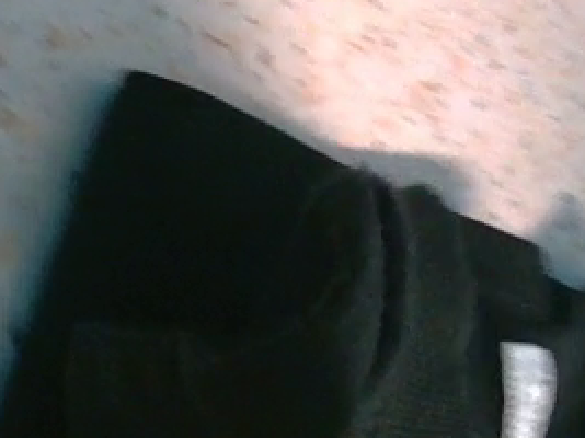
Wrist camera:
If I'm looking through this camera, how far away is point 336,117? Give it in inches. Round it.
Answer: 7
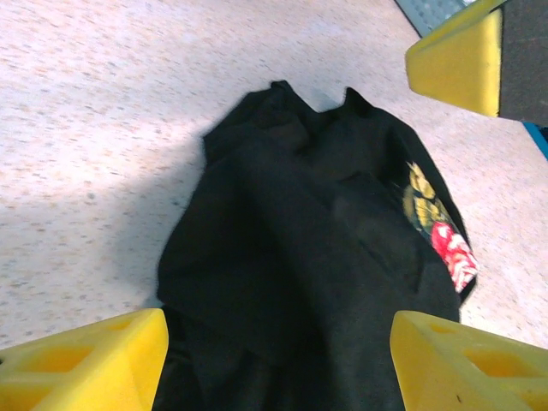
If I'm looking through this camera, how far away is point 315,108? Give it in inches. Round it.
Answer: 16
